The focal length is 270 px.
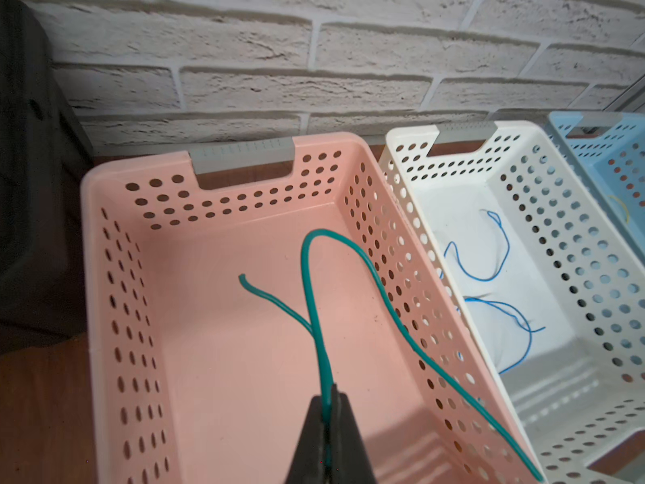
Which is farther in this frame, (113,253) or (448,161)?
(448,161)

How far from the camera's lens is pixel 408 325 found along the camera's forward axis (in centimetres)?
22.7

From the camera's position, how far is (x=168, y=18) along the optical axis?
0.23m

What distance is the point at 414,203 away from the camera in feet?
0.70

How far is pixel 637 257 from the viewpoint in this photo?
25.3cm

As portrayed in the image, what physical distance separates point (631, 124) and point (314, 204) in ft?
1.52

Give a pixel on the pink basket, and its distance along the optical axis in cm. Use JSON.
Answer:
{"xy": [217, 167], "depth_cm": 21.2}

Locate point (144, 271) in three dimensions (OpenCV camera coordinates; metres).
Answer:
(-0.147, 0.023, 0.229)

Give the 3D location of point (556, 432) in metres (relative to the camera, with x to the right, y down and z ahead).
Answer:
(0.212, 0.161, 0.235)

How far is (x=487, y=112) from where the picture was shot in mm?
425

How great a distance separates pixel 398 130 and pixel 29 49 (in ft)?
0.89

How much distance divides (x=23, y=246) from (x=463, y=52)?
1.392 ft

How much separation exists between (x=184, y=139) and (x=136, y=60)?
0.283 ft

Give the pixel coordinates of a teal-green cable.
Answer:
(308, 294)

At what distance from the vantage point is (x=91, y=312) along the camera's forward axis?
150mm

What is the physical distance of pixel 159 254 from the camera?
243 mm

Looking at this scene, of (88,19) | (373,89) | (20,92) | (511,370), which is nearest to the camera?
(20,92)

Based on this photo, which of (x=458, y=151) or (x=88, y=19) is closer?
(x=88, y=19)

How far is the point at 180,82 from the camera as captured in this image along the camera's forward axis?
0.27 metres
